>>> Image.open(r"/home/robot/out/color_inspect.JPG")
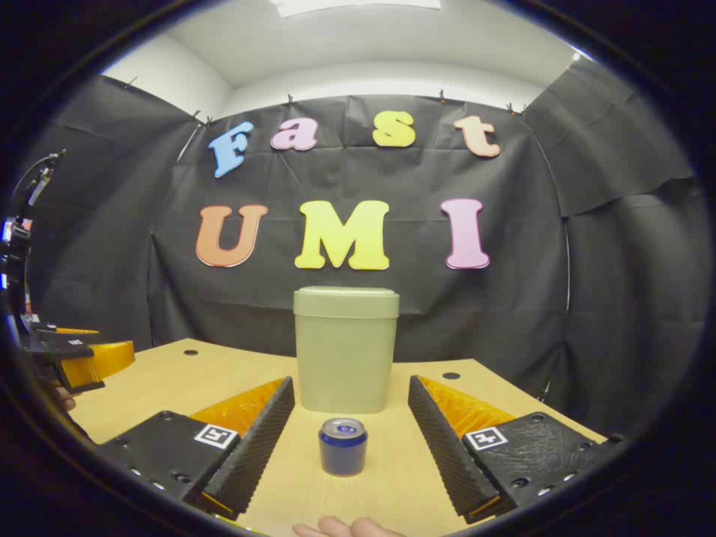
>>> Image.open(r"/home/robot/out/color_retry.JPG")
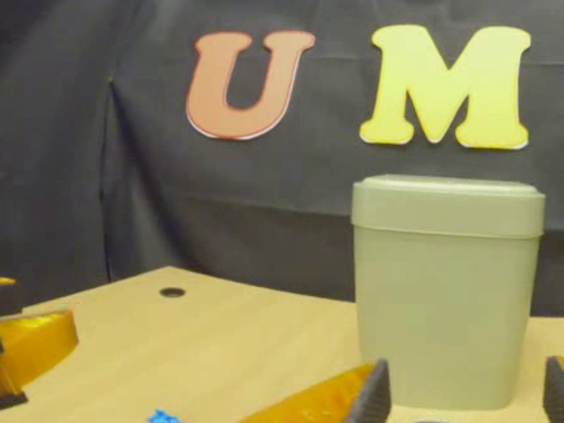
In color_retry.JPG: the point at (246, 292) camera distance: 90.0 cm.
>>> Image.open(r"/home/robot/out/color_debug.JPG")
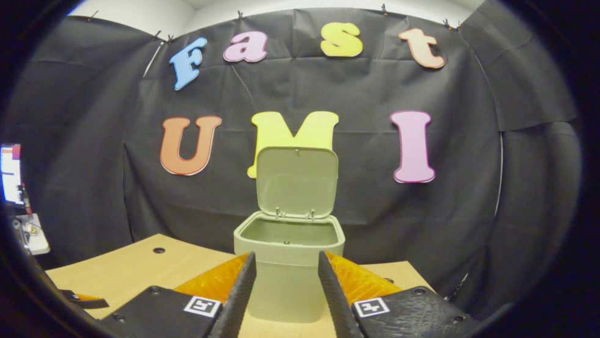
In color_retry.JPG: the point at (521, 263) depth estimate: 35.5 cm.
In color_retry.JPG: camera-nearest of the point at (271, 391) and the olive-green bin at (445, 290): The olive-green bin at (445, 290).
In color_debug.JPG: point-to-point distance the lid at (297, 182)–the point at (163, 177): 68.9 cm.
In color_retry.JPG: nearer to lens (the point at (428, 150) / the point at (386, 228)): The point at (386, 228).
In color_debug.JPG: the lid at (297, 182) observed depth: 48.0 cm.
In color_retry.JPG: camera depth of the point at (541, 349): 52.6 cm.
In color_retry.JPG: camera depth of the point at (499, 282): 36.4 cm.
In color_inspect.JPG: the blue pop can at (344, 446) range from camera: 19.0 cm.
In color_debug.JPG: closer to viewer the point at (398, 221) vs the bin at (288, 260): The bin at (288, 260).
